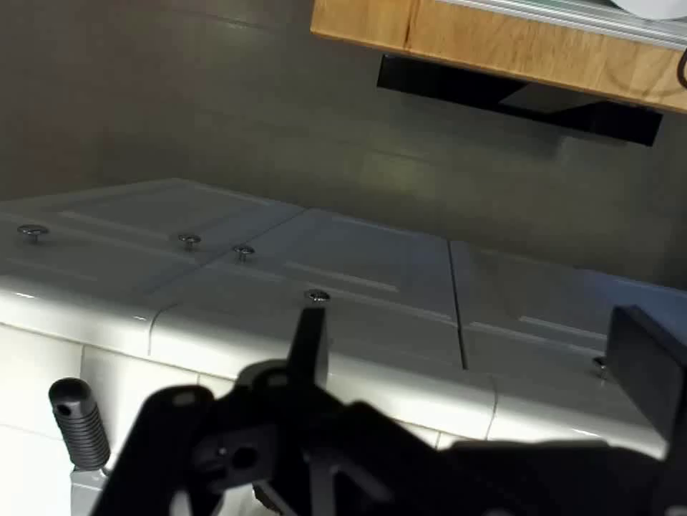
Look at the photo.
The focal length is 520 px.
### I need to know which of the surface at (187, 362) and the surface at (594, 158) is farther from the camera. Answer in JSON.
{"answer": "surface at (594, 158)"}

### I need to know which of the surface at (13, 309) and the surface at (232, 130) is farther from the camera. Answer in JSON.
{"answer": "surface at (232, 130)"}

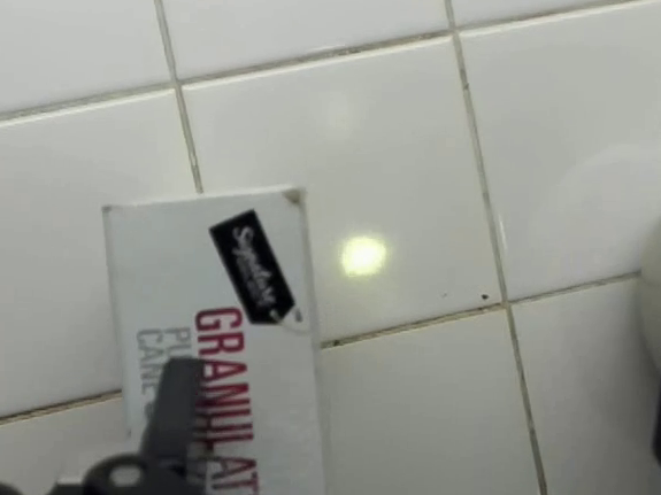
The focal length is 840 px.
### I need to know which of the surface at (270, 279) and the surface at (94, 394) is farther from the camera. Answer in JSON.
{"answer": "surface at (94, 394)"}

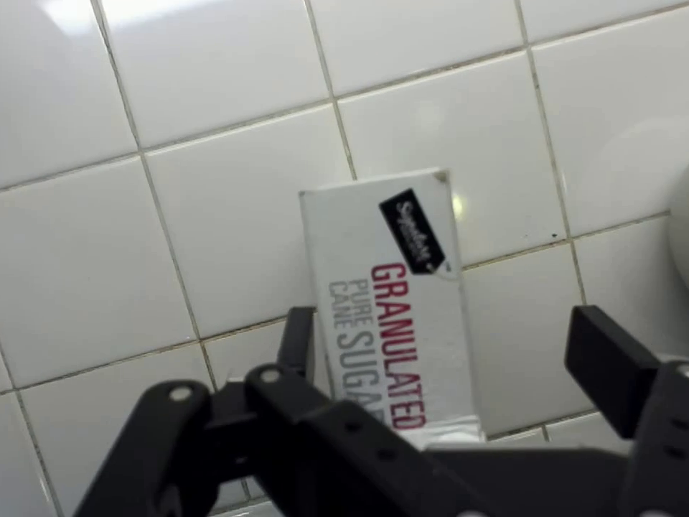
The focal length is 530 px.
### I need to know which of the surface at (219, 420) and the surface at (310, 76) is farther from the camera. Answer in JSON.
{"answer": "surface at (310, 76)"}

